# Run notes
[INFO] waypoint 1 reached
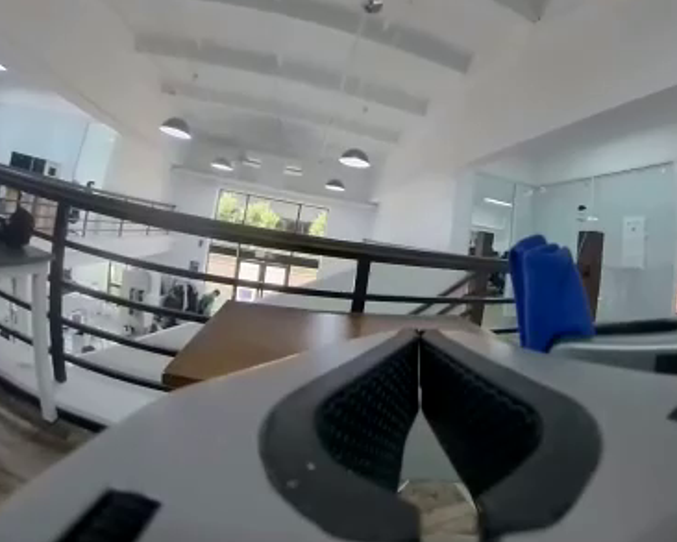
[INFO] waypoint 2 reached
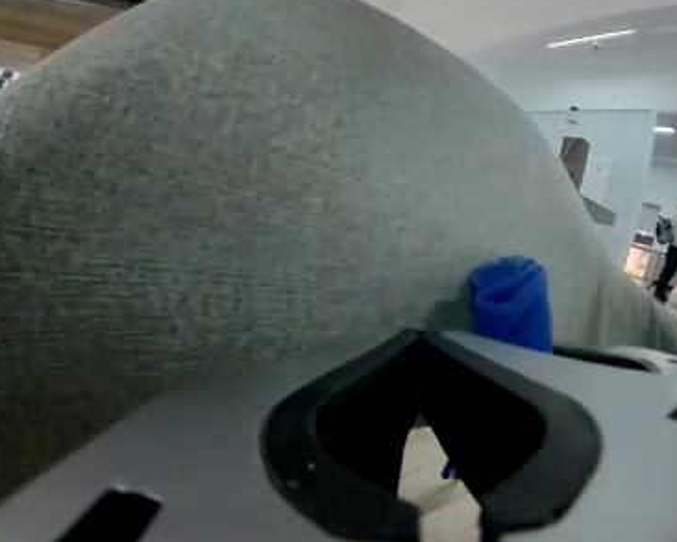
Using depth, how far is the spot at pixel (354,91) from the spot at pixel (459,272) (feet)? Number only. 0.3
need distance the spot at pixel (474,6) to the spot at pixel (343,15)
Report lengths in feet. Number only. 11.0
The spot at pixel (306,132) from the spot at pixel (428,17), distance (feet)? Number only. 13.7
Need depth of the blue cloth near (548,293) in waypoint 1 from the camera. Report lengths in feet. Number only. 0.4
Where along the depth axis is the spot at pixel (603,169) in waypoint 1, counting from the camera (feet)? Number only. 8.5
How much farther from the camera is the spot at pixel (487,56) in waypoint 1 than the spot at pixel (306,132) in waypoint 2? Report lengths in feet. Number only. 8.0
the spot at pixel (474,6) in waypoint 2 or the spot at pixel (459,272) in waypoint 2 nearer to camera spot at pixel (459,272) in waypoint 2
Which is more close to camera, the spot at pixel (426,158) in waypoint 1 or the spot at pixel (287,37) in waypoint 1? spot at pixel (287,37) in waypoint 1
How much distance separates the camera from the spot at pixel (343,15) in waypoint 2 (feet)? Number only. 0.3
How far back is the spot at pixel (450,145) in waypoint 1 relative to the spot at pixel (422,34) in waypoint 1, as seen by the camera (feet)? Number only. 3.0
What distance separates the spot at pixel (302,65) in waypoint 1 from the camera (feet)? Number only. 13.0
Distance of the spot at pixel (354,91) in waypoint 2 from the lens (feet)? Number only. 0.4
